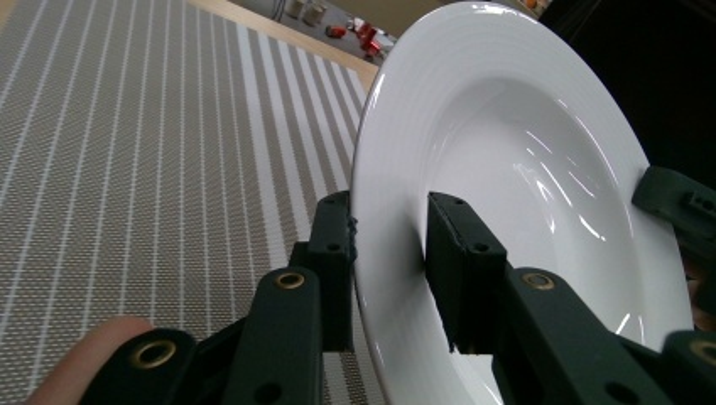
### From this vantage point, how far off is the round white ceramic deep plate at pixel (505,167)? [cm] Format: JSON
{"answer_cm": 18.1}

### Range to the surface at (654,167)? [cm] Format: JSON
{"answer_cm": 19.6}

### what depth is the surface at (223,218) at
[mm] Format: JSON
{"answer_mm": 224}

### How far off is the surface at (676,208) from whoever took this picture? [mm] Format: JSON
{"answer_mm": 190}

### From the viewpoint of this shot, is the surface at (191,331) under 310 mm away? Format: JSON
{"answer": true}

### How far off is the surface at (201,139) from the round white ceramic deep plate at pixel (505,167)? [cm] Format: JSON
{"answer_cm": 19.6}

